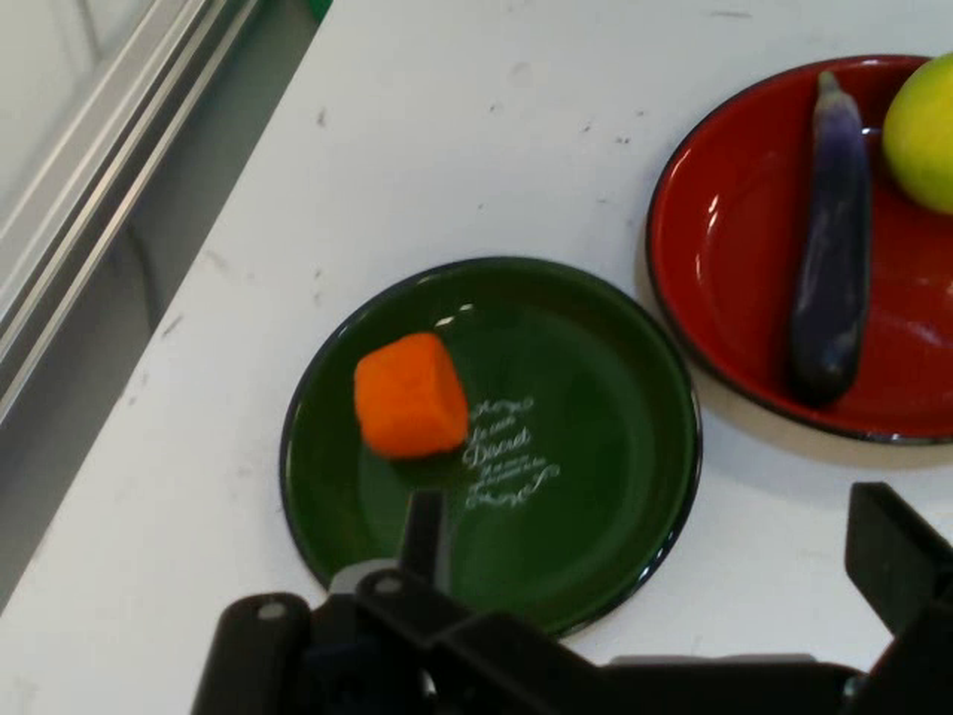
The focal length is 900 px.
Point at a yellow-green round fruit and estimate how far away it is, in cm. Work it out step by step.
Pixel: (923, 105)
Edges: (917, 70), (917, 201)
Size in the image = 201 - 70 = 131 px
Real size ≈ 6.9 cm
Distance = focal length × real size / size in the image = 900 × 6.9 / 131 = 47.4 cm
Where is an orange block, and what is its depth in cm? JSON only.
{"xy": [410, 393], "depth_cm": 46.0}
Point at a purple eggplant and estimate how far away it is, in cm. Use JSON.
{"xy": [831, 253], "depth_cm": 47.0}
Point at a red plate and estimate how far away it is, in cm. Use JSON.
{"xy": [730, 194], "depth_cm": 54.1}
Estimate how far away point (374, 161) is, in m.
0.62
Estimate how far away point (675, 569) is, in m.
0.45
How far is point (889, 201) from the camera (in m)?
0.52
